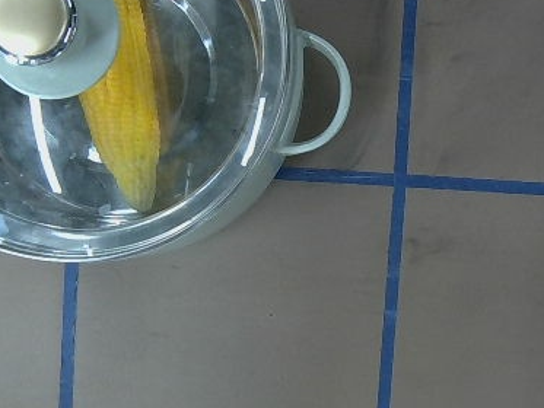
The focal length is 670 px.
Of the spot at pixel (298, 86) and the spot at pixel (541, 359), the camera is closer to the spot at pixel (298, 86).
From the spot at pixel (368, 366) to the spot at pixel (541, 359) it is 0.14 meters.
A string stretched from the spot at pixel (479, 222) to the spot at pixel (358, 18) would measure 0.18 meters.
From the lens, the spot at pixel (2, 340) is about 0.53 meters away.
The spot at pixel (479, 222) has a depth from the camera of 0.50 meters.
